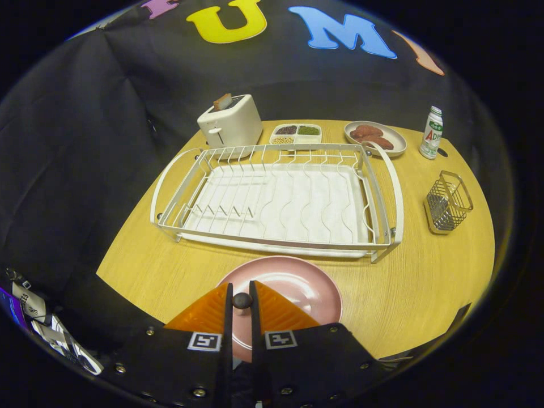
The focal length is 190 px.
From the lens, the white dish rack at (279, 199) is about 37.5 cm away.
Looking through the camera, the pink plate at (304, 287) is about 24.7 cm away.
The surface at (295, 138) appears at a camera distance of 51.7 cm.
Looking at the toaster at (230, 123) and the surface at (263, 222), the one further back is the toaster at (230, 123).
